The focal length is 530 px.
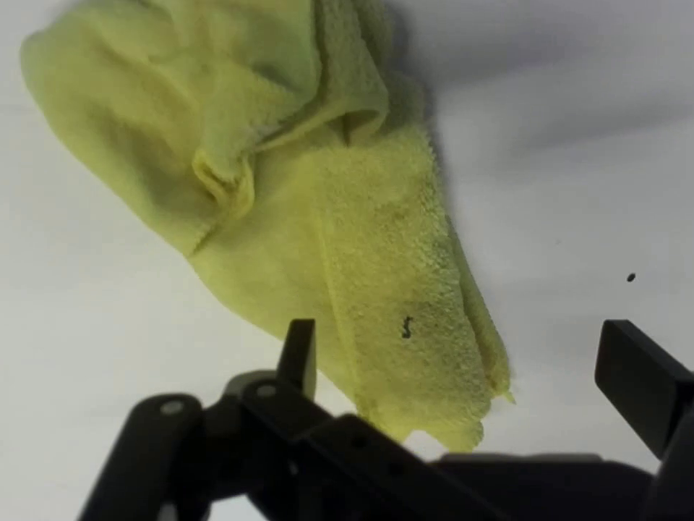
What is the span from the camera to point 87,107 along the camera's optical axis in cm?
22.9

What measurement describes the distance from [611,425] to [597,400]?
17 millimetres

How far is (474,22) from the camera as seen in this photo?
21.3cm

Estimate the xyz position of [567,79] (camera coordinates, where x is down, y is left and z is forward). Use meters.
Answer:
(-0.074, -0.090, 0.215)

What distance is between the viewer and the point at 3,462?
1.026ft

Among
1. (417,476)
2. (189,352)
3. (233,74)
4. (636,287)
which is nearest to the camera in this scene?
(417,476)

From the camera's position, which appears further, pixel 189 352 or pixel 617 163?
pixel 189 352

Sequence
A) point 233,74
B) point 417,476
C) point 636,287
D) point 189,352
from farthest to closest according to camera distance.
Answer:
1. point 189,352
2. point 636,287
3. point 233,74
4. point 417,476

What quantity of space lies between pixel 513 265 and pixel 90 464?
0.26m

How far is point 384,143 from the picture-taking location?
8.78 inches

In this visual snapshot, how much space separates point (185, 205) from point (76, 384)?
129 millimetres

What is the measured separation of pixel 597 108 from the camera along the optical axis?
0.22 meters

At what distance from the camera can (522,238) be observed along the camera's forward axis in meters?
0.24

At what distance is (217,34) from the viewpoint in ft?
0.70

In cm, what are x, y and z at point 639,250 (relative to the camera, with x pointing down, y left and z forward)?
(-0.4, -13.1, 23.4)

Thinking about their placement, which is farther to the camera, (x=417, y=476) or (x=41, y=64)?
(x=41, y=64)

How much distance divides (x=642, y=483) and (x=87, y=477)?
311mm

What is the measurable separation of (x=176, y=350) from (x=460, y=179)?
0.17 metres

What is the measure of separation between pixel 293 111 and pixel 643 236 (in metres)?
0.16

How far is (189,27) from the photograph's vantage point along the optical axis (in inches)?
8.53

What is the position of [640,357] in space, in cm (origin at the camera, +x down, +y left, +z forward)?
(2.5, -7.6, 13.6)

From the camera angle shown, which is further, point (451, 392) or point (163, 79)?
point (451, 392)

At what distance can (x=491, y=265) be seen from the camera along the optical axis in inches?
9.60
